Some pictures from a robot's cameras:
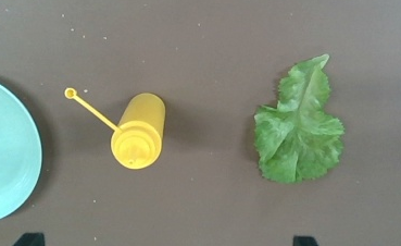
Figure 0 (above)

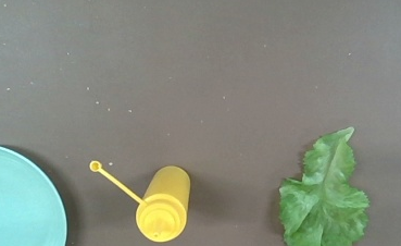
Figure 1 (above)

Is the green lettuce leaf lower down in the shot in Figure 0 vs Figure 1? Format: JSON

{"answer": "no"}

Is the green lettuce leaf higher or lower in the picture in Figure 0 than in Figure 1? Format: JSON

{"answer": "higher"}

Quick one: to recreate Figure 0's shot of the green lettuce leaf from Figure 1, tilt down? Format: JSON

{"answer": "yes"}

